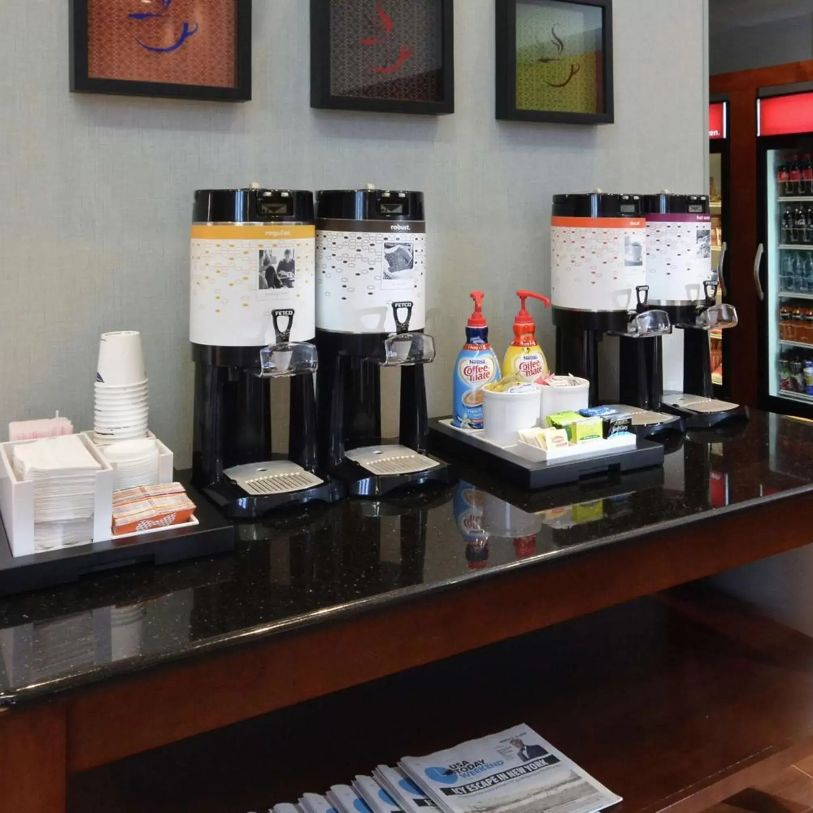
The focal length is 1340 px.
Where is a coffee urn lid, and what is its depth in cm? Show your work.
Position in the image: (253, 205)
Edges: (193, 205), (314, 205)
Span in the image = 314 − 193 = 121 px
True span ≈ 21.4 cm
Depth = focal length × true span / span in the image = 1340 × 21.4 / 121 = 237.0 cm
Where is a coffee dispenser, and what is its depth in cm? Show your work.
Position in the image: (253, 348)
Edges: (253, 184), (257, 513)
Span in the image = √((257 − 253)² + (513 − 184)²) = 329 px
True span ≈ 58.7 cm
Depth = focal length × true span / span in the image = 1340 × 58.7 / 329 = 239.1 cm
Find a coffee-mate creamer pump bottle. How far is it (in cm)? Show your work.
Position in the image: (473, 370)
Edges: (467, 428), (482, 292)
Span in the image = √((482 − 467)² + (428 − 292)²) = 137 px
True span ≈ 28.0 cm
Depth = focal length × true span / span in the image = 1340 × 28.0 / 137 = 273.9 cm
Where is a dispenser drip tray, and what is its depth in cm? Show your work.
Position in the image: (272, 478)
Edges: (223, 472), (322, 479)
Span in the image = √((322 − 223)² + (479 − 472)²) = 99 px
True span ≈ 17.7 cm
Depth = focal length × true span / span in the image = 1340 × 17.7 / 99 = 239.6 cm
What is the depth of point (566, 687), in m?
2.699
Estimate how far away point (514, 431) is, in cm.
261.2
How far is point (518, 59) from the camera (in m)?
2.962
